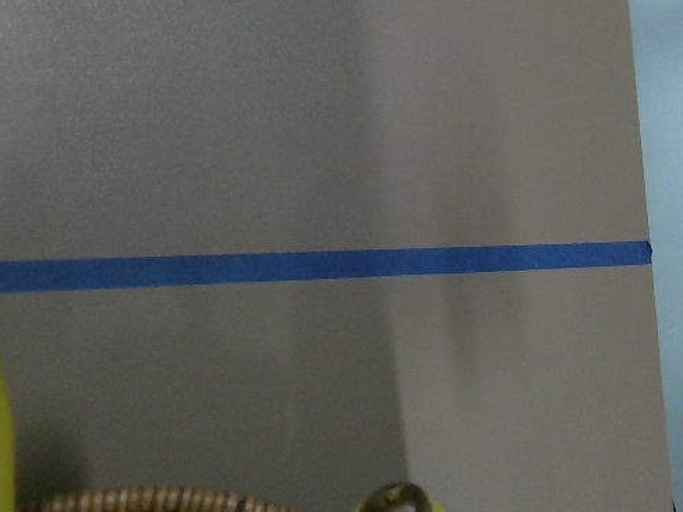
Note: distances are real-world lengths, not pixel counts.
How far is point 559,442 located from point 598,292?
0.063 meters

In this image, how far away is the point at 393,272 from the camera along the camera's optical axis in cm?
24.1

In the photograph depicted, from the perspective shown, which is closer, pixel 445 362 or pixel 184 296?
pixel 184 296

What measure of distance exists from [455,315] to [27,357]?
149mm

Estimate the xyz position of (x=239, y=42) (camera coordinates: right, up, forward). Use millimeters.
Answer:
(-37, 77, 235)

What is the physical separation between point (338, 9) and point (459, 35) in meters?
0.050

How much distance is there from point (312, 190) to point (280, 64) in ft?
0.157

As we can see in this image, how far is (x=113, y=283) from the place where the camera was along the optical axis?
8.50 inches

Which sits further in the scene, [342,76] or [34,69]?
[342,76]

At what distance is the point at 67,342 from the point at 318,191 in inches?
3.91

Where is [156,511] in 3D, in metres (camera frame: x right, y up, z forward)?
(-0.049, -0.068, 0.172)

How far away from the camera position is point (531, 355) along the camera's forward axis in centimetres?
25.2

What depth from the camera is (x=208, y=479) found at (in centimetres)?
21.7

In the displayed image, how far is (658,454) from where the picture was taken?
26.3 cm

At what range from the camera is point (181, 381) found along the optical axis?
0.716 ft

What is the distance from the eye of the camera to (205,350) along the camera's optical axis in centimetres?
22.1

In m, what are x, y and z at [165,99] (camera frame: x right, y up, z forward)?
(-0.061, 0.054, 0.226)

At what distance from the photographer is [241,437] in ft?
0.726

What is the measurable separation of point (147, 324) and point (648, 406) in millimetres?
202

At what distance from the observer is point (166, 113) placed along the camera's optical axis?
226mm

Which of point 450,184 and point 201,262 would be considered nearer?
point 201,262
